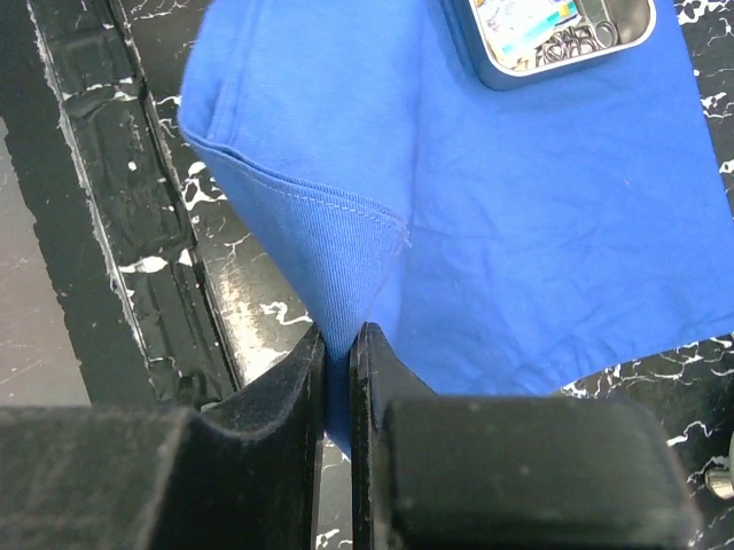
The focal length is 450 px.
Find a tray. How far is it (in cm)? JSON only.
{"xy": [562, 40], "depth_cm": 42.1}
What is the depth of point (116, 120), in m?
0.395
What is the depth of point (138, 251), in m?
0.391
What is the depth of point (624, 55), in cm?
42.6
